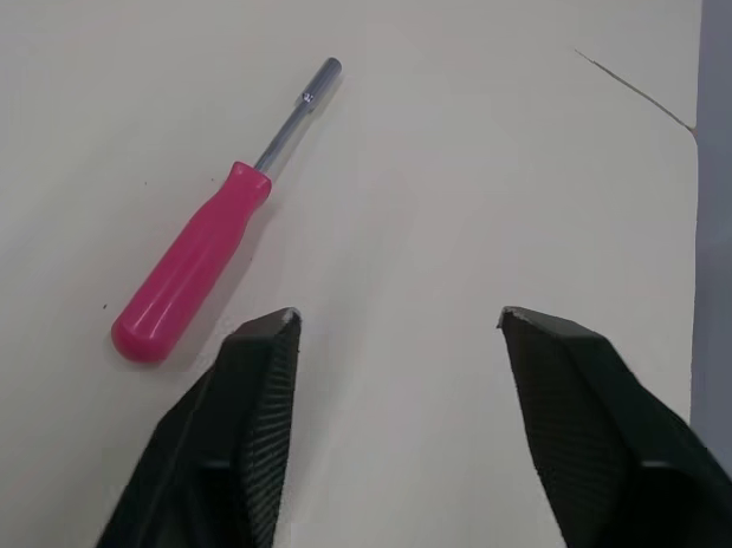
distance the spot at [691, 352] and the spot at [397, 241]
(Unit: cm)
19.8

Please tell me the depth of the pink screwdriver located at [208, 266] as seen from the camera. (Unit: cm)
16.9

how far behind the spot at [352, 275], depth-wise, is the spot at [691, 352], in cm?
7.0

